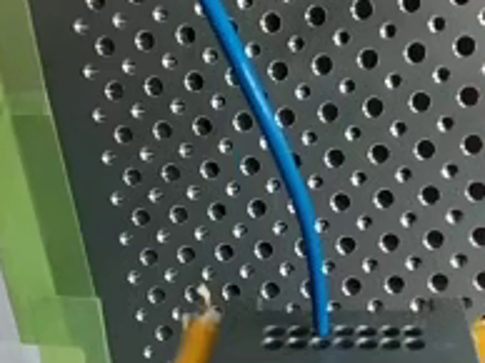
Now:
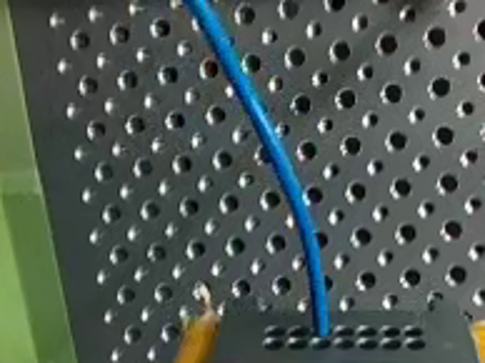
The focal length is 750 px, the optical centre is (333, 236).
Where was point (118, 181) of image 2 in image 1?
[129, 100]
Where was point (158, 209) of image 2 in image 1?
[171, 127]
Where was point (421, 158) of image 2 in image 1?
[442, 73]
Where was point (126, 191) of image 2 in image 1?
[137, 110]
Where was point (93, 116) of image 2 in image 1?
[102, 32]
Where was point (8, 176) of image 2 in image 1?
[17, 97]
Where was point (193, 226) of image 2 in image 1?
[207, 145]
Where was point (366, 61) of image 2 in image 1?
out of view
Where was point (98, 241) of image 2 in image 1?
[110, 162]
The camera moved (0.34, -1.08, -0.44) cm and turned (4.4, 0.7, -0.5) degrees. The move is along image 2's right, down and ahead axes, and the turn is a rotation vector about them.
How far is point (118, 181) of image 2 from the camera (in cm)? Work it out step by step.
In image 1: (129, 100)
Lens distortion: small
Without the rotation = (129, 100) rotated by (-4.4, -0.7, 0.5) degrees = (122, 157)
Shift in y = 157 − 181 = -24 px
Pixels from centre = 157 − 236 = -79 px
Depth = (focal length × move down − pixels from centre × move ahead) ÷ shift = (750 × (-1.08) − (-79) × (-0.44)) ÷ (-24) = (-810 − 34.76) ÷ (-24) = -844.76 ÷ (-24) = 35.2 cm
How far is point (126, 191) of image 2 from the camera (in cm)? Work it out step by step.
In image 1: (137, 110)
Lens distortion: small
Without the rotation = (137, 110) rotated by (-4.4, -0.7, 0.5) degrees = (130, 167)
Shift in y = 167 − 191 = -24 px
Pixels from centre = 167 − 236 = -69 px
Depth = (focal length × move down − pixels from centre × move ahead) ÷ shift = (750 × (-1.08) − (-69) × (-0.44)) ÷ (-24) = (-810 − 30.36) ÷ (-24) = -840.36 ÷ (-24) = 35.0 cm
